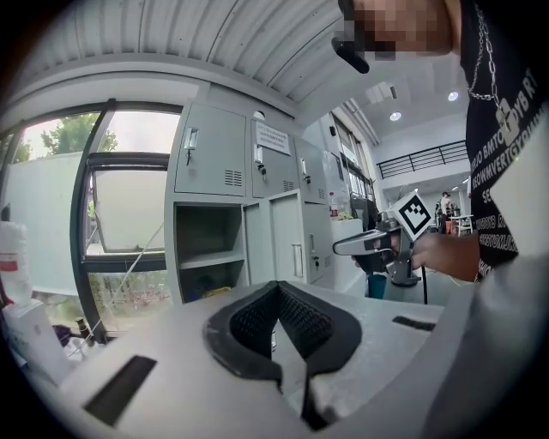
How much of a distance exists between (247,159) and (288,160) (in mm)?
254

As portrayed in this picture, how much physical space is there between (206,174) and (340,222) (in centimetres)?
84.5

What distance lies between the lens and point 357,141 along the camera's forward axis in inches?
190.90

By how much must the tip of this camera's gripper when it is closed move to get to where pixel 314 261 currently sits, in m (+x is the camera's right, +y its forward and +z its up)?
(0.205, 0.591, -0.194)

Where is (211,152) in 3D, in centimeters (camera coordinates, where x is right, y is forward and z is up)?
(-25.3, 44.1, 25.8)

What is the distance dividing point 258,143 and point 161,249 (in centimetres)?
112.0

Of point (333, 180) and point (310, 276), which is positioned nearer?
point (310, 276)

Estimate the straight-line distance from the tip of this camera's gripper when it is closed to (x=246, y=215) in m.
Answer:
0.42

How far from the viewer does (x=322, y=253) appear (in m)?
0.77

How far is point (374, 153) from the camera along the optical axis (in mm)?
5312

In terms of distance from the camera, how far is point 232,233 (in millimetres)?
665

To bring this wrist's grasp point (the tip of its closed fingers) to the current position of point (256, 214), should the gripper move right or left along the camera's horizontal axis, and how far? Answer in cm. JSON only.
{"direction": "left", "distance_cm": 8.2}

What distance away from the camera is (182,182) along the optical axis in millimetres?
373

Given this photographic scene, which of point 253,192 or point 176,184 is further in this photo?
point 253,192

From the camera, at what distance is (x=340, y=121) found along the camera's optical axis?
3.87m

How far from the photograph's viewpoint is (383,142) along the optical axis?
4873 mm

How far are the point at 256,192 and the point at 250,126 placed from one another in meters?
0.35

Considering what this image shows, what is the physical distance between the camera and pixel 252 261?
1.576 ft

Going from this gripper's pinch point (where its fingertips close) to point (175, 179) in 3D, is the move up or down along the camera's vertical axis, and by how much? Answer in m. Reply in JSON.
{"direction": "up", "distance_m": 0.184}

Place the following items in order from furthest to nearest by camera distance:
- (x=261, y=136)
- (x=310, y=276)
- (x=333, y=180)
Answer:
(x=333, y=180) > (x=310, y=276) > (x=261, y=136)

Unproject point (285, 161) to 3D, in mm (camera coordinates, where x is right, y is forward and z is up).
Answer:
(46, 669, 309)

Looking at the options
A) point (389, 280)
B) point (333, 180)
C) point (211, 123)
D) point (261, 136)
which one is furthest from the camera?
point (389, 280)

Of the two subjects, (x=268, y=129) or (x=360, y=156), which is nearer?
(x=268, y=129)

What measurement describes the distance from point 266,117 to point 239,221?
1299 millimetres

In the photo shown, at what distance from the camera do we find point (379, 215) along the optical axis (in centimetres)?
23.6

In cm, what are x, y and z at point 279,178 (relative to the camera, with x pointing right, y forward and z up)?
(1.2, 62.9, 19.8)

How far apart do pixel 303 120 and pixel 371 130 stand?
5.47 m
